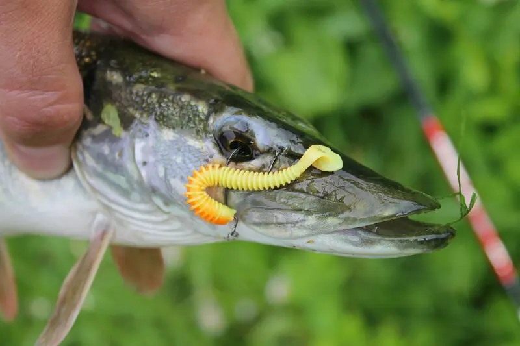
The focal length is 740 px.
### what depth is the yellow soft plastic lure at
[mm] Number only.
232

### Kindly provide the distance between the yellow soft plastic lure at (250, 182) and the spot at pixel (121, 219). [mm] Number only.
59

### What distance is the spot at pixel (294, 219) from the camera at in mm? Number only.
234

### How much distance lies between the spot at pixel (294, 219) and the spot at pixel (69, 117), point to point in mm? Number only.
81

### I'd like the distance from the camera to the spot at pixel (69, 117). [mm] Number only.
244

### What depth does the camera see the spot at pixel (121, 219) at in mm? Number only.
266

